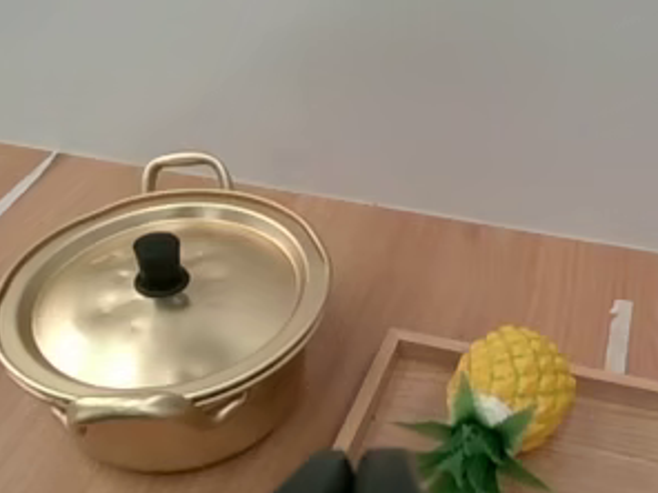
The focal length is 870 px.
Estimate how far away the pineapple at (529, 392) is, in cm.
42.8
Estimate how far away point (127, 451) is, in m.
0.42
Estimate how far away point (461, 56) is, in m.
0.55
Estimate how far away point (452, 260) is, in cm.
58.8
